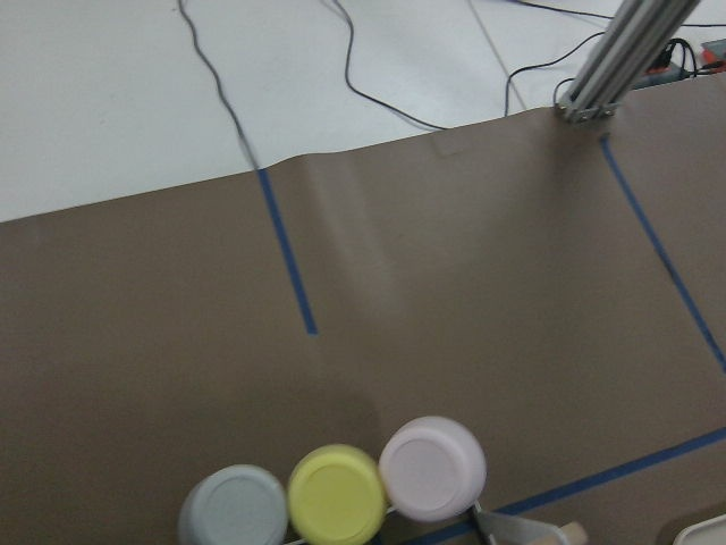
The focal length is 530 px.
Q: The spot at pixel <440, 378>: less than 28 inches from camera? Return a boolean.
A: True
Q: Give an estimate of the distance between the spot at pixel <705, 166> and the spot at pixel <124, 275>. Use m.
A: 0.665 metres
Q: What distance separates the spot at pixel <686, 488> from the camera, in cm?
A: 49.6 centimetres
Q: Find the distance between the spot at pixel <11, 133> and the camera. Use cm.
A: 66.1 centimetres
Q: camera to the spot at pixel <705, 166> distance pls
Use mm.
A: 629 millimetres
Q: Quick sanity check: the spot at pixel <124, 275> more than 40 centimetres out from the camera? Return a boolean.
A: True
